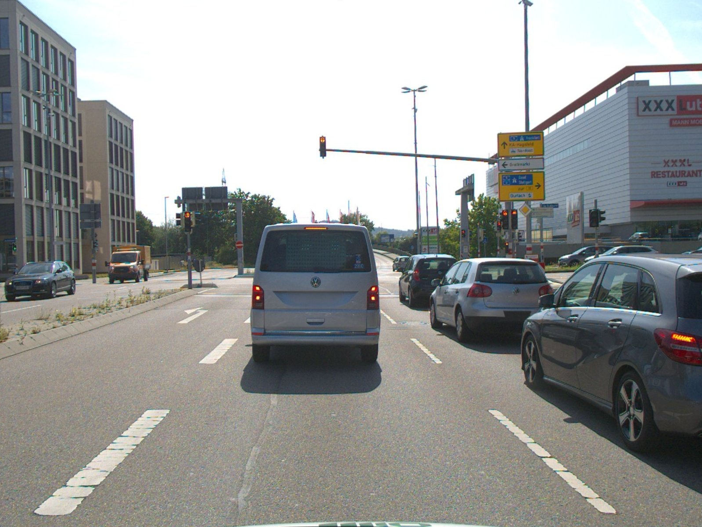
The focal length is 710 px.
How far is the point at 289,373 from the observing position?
9351 mm

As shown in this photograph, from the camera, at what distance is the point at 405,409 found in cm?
727

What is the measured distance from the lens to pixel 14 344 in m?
11.1

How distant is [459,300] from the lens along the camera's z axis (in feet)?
42.9

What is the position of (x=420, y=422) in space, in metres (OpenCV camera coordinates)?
(0.65, 1.43, 6.71)

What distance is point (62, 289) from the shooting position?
2978 cm

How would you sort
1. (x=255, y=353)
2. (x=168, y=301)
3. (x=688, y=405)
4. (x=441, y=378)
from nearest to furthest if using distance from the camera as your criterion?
1. (x=688, y=405)
2. (x=441, y=378)
3. (x=255, y=353)
4. (x=168, y=301)

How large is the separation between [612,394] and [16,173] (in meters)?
73.4

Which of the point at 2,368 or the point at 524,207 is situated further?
the point at 524,207

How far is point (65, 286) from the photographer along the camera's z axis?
30.1m

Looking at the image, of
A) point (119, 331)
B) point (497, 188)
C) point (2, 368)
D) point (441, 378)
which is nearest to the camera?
point (441, 378)

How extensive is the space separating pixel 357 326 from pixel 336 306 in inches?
15.4

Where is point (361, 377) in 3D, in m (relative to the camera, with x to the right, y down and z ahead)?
(0.13, 1.40, 9.19)

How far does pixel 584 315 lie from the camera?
705 cm

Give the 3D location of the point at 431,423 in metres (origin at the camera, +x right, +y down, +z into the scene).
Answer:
(0.75, 1.44, 6.72)

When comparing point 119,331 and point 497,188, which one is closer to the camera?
point 119,331

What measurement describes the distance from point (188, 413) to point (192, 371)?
2553 mm

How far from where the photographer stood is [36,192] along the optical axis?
73.3m

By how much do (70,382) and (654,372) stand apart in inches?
261

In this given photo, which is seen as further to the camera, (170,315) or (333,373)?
(170,315)

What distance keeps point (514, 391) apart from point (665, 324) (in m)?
2.90

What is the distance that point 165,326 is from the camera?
15.5m

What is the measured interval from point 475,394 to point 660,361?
9.12ft
